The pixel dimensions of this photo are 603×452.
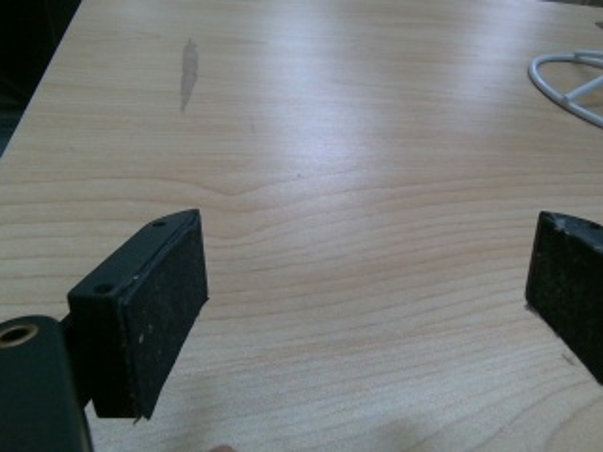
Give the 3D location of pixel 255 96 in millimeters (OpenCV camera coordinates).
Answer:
(-26, -74, 236)

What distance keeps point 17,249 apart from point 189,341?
0.232ft

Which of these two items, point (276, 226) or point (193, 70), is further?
point (193, 70)

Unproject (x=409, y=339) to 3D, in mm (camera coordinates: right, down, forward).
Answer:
(37, 39, 137)

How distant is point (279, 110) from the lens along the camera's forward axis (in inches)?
9.02

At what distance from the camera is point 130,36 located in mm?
270

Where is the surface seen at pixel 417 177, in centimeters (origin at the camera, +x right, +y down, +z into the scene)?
(5.8, -2.4, 20.0)

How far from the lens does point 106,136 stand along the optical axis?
7.67 inches

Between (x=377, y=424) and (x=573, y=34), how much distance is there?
46.6cm

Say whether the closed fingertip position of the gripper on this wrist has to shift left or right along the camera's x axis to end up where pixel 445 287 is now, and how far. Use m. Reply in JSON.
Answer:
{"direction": "right", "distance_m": 0.039}

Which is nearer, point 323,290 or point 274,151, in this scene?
point 323,290

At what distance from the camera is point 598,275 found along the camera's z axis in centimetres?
7.5

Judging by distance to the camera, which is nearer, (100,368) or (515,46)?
(100,368)

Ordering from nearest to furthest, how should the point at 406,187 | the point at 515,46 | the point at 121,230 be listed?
the point at 121,230 < the point at 406,187 < the point at 515,46

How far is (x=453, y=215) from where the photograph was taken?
0.604 ft

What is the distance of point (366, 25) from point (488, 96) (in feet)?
0.416

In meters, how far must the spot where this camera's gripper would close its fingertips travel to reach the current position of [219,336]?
0.057

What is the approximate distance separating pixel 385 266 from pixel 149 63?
189 mm

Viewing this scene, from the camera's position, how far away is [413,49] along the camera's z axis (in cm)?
31.6

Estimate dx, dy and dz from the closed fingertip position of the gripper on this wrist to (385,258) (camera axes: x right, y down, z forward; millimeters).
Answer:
(17, 11, 50)

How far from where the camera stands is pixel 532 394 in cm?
12.7

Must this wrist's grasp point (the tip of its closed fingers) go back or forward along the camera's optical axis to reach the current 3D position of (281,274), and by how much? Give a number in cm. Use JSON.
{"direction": "forward", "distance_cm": 4.0}

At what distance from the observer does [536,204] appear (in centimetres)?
19.7

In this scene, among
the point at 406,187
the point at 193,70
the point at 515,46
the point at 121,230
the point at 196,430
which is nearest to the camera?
the point at 196,430

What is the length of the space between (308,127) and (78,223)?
120mm

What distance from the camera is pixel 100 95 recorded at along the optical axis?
8.59 inches

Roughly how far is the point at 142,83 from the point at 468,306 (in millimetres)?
203
